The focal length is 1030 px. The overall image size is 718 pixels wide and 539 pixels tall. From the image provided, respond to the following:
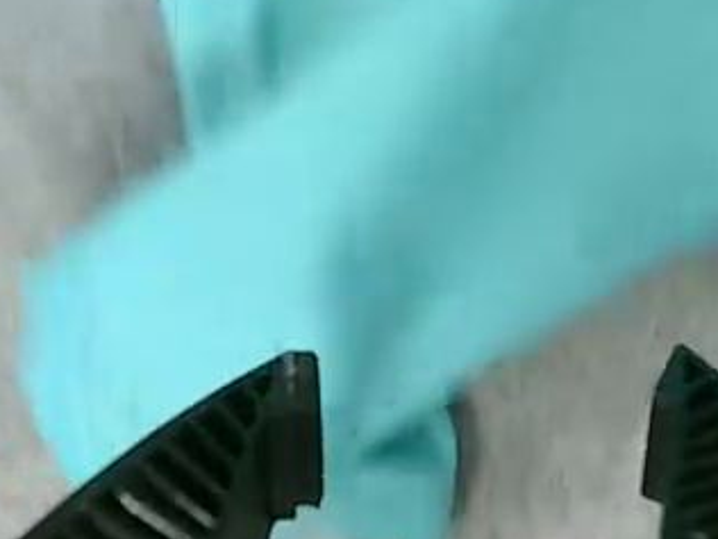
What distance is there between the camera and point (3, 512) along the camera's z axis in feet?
0.875

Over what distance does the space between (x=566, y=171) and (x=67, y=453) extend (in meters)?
0.133

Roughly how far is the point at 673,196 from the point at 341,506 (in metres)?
0.109

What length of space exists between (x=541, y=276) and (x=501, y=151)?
3.2 centimetres

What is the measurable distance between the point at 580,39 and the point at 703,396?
0.360 ft

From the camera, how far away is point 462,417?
0.824ft

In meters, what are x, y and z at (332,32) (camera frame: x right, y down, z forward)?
(-0.005, -0.049, 0.210)

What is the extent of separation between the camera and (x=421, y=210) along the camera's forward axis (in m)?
0.218

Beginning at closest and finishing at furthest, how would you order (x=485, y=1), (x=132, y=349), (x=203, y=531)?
(x=203, y=531), (x=485, y=1), (x=132, y=349)

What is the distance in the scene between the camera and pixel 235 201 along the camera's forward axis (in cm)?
21.6

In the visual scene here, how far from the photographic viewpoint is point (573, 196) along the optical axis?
22.3 cm

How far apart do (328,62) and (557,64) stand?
0.047m

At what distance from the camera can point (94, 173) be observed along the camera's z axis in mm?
226

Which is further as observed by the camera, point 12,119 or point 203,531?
point 12,119

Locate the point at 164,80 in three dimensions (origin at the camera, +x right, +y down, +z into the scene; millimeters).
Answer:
(-41, -40, 217)

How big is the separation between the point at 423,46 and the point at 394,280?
5.2cm

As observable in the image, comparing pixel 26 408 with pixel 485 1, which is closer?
pixel 485 1

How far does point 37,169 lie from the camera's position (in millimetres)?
226

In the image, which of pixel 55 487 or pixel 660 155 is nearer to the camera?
pixel 660 155

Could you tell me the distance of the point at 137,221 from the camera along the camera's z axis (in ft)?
0.723

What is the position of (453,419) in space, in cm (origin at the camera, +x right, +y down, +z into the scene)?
(2.3, 3.6, 25.2)

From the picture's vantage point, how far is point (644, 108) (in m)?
0.216

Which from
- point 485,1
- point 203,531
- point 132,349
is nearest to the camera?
point 203,531
